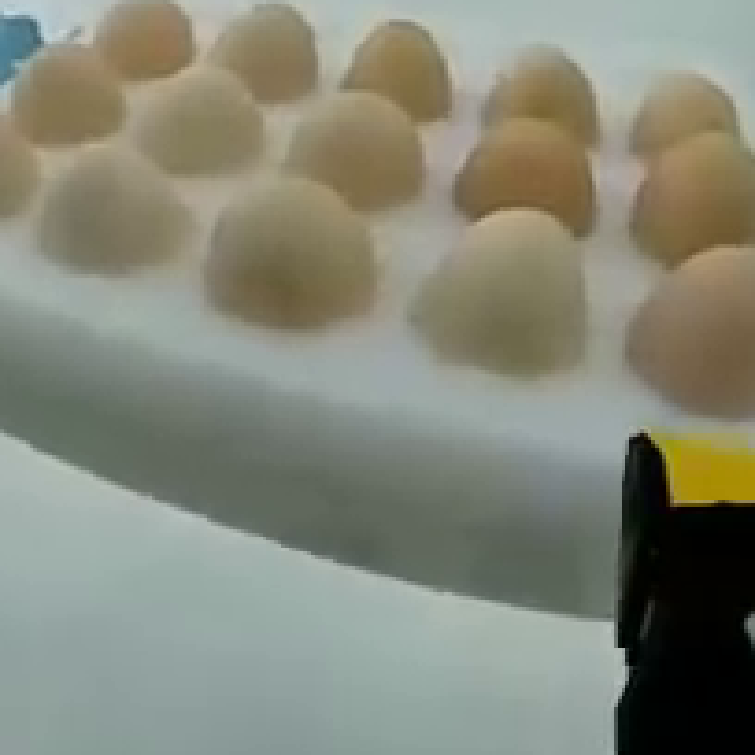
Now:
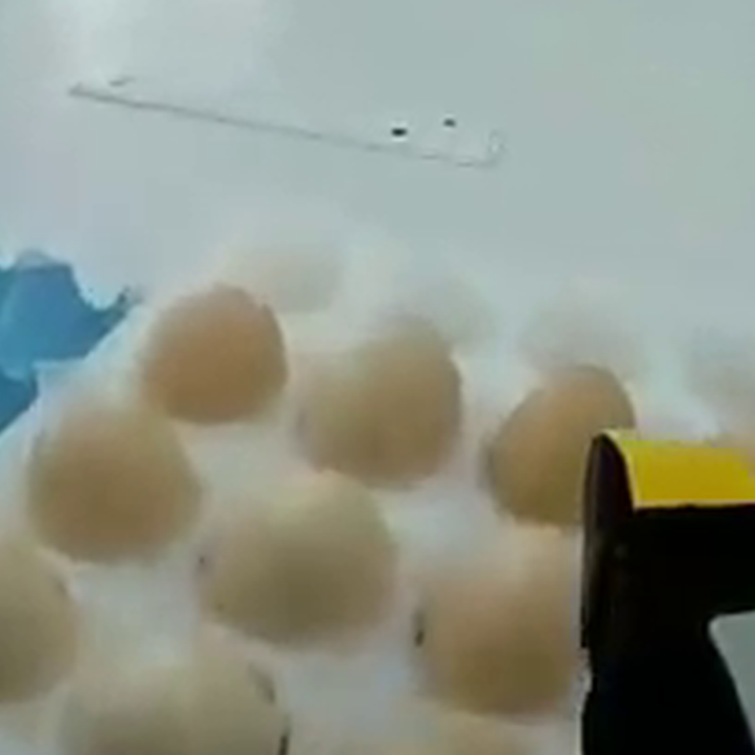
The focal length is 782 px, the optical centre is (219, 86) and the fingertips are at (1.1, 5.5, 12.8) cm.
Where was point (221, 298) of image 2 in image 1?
[153, 5]
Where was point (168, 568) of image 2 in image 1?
[110, 144]
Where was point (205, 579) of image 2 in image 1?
[136, 146]
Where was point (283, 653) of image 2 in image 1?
[191, 185]
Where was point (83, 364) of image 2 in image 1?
[48, 48]
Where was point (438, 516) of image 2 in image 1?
[304, 122]
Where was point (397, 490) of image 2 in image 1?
[275, 104]
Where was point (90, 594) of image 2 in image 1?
[54, 160]
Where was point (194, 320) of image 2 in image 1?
[132, 16]
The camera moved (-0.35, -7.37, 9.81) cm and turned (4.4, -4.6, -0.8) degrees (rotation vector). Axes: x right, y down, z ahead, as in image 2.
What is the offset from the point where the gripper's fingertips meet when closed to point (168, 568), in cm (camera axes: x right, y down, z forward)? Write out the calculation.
Match in image 1: (110, 144)
Lens distortion: too large to triangulate
Depth by eye: about 15.7 cm
Right of the camera: about -1.2 cm
Down from the camera: about 11.2 cm
From the fingertips = (right, down, depth) - fingertips = (-1.2, 11.2, 15.7) - (1.1, 5.5, 12.8) = (-2.3, 5.7, 2.9) cm
Between the fingers? no
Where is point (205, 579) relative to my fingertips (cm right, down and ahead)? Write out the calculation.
Match in image 1: (136, 146)
Lens distortion: too large to triangulate
Depth by eye: about 15.0 cm
Right of the camera: about -0.3 cm
Down from the camera: about 11.0 cm
From the fingertips = (right, down, depth) - fingertips = (-0.3, 11.0, 15.0) - (1.1, 5.5, 12.8) = (-1.4, 5.5, 2.2) cm
Between the fingers? no
